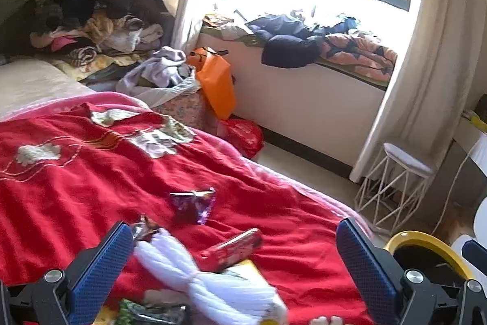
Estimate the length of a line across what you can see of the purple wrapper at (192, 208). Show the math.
True size ≈ 5.6 cm
Edges: (174, 210), (212, 206)
Size in the image = √((212 − 174)² + (210 − 206)²) = 38 px
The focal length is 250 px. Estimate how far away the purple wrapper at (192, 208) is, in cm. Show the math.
Distance = focal length × true size ÷ size in the image = 250 × 5.6 ÷ 38 = 36.8 cm
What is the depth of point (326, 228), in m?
0.382
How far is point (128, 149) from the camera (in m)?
0.442
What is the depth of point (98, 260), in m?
0.079
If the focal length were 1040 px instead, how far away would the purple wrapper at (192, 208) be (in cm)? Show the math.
Distance = focal length × true size ÷ size in the image = 1040 × 5.6 ÷ 38 = 153.3 cm
